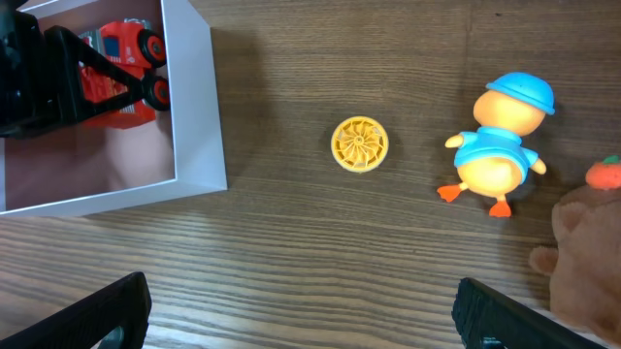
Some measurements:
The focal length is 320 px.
If the yellow disc were turned to face toward the duck, which way would it face in the image, left or right?
Right.
To keep the plush toy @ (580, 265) from colliding with the yellow disc, which sideways direction in the image should it not be moved, left or right?
Left.
In a left-right flipped copy of this image, is the gripper to the right or left of the plush toy?
Right.
If the wrist turned the camera toward the duck, would it be turning right or left?
Right.
Gripper's leading side when heading for the blue hat, camera view: right or left?
Right.
Which side should I shove the blue hat from, left or right, so it slides out of the frame across the more distant side edge?
Right.
